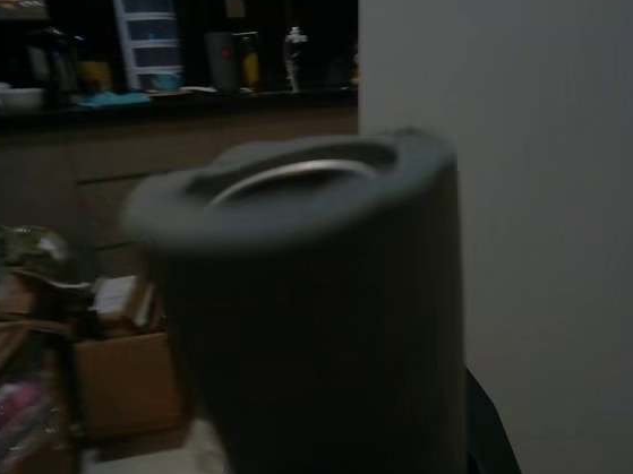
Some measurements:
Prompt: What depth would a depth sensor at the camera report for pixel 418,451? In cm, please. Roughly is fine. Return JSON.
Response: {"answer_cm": 7}

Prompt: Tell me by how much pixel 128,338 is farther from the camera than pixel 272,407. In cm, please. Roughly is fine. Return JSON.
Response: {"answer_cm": 96}

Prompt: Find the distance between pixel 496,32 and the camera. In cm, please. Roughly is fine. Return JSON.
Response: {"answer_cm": 43}

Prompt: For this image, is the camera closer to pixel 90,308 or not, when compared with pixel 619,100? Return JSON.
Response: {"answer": false}

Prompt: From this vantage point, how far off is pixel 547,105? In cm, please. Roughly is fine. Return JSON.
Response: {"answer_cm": 40}

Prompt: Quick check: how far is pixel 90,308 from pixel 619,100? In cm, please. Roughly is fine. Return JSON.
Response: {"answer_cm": 103}

